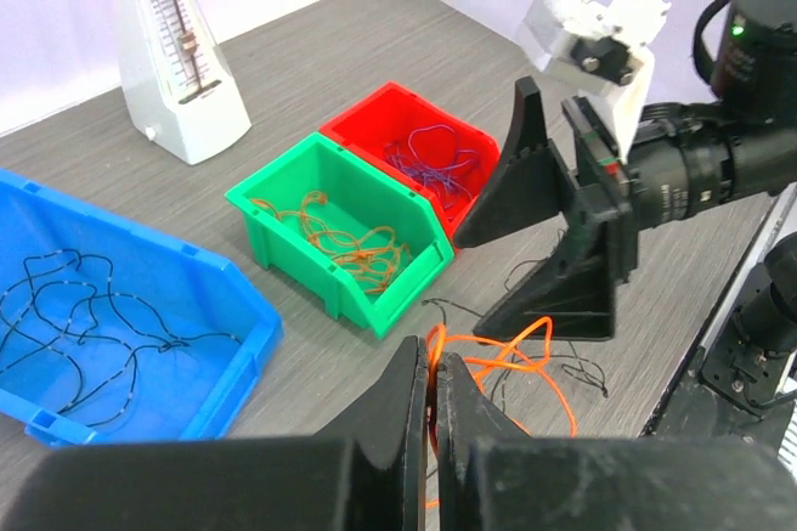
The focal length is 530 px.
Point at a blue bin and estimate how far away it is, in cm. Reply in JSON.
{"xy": [105, 331], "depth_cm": 45.2}
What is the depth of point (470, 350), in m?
0.501
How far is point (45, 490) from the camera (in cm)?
3.2
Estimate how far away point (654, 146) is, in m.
0.275
